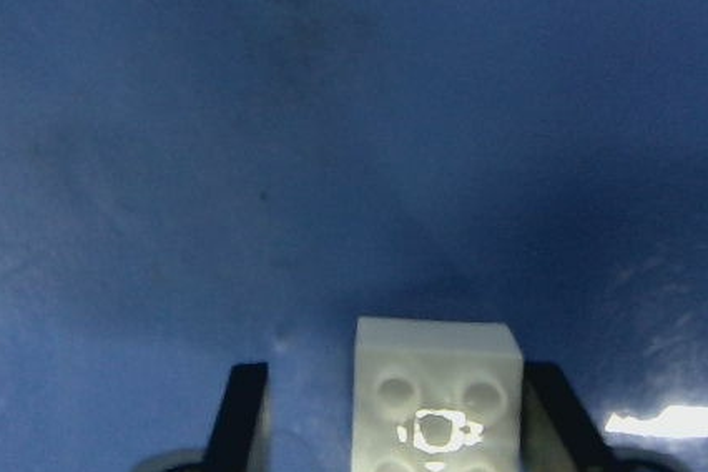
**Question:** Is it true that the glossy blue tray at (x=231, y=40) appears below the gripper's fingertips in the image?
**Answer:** No.

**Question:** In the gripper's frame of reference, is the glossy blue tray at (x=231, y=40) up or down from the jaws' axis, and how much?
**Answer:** Up 74 millimeters.

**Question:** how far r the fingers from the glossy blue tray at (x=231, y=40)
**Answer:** 85 millimeters.

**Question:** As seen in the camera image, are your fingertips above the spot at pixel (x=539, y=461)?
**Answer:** Yes.

